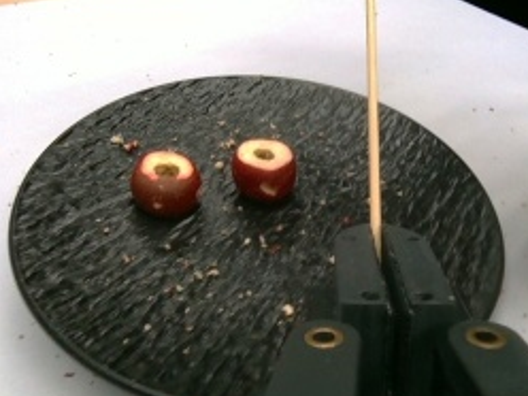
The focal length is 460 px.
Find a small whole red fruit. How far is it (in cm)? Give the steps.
Position in the image: (167, 179)
Endpoints: (130, 185), (201, 185)
Size in the image = 201 - 130 = 71 px
True size ~ 2.9 cm
Depth = focal length * true size / size in the image = 460 * 2.9 / 71 = 18.8 cm
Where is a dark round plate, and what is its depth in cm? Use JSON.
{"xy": [162, 297], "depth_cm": 17.3}
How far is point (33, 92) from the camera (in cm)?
27.2
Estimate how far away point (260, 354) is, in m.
0.160
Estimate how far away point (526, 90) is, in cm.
37.5
